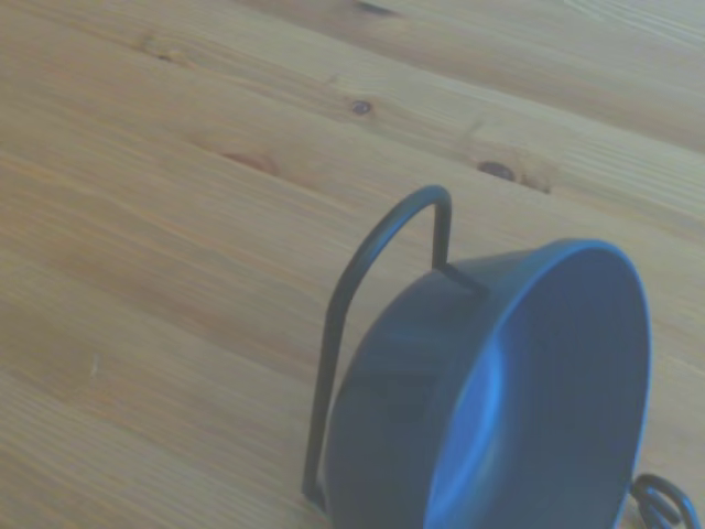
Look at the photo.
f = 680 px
[request] Guess how far the point at [600, 135] is from the lens. Measure in cm. A rough figure will do.
[reply] ~35 centimeters
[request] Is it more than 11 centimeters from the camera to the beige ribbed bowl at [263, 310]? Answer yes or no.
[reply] can't see any beige ribbed bowl
[request] Which sits closer to the camera, the point at [95, 484] or the point at [567, 209], in this frame?
[reply] the point at [95, 484]
[request] Locate the bowl and estimate the distance from the camera (cm).
[reply] [496, 397], 25 centimeters
